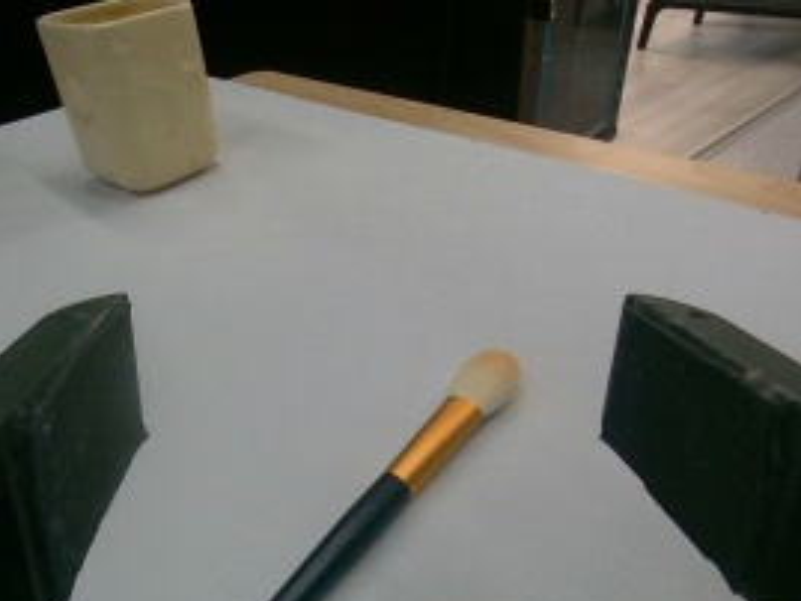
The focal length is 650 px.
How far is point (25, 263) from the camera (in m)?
0.387
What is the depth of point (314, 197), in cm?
42.4
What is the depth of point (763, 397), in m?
0.073
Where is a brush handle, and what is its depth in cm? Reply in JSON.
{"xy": [349, 537], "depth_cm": 19.8}
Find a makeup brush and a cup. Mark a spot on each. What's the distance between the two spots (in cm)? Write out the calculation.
Makeup brush: pixel (486, 382), depth: about 24.2 cm
Cup: pixel (123, 43), depth: about 39.1 cm
Gap across the image: about 27.3 cm
Depth gap = 39.1 - 24.2 = 14.9 cm
Distance = sqrt(gap across the image^2 + depth gap^2) = sqrt(27.3^2 + 14.9^2) = 31.1 cm
